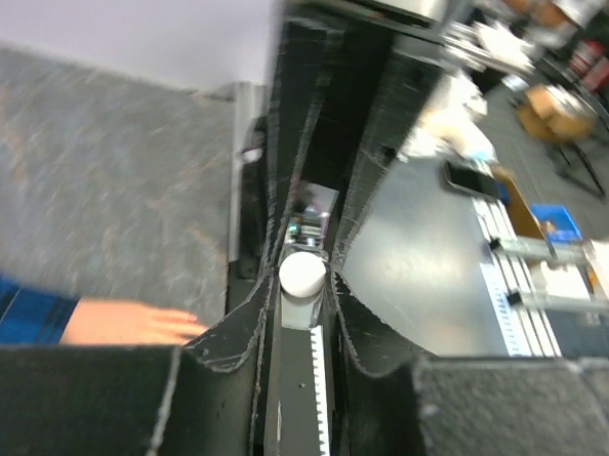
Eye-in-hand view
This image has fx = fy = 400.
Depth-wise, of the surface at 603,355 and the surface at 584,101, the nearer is the surface at 603,355.
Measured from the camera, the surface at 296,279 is 5.2 inches away.
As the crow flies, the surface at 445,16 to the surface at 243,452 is 28.1 inches.
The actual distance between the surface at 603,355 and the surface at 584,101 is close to 115.2 inches.
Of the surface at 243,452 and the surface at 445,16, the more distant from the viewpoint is the surface at 445,16.
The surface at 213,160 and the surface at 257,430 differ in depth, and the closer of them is the surface at 257,430.
